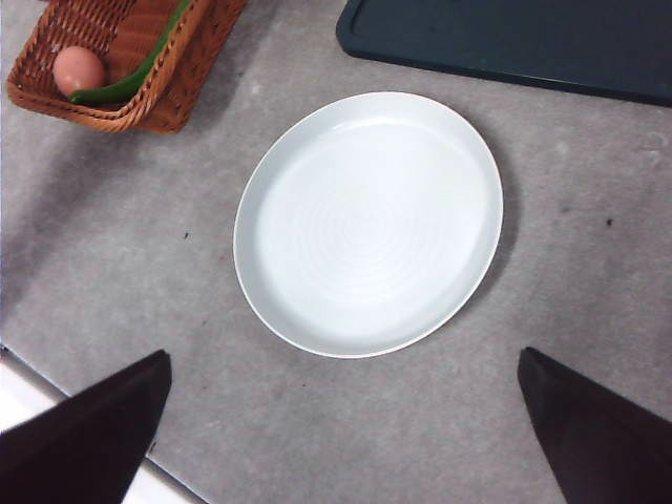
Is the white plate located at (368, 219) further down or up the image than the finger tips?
The white plate located at (368, 219) is further up in the image.

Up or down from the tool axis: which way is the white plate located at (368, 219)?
In the gripper's own frame, pointing straight at the white plate located at (368, 219) requires the gripper to move down.

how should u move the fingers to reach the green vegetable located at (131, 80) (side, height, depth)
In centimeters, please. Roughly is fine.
Move 18 cm to the left, 6 cm up and 33 cm forward.

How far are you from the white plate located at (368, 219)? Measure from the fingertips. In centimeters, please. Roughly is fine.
My estimate: 21 cm.

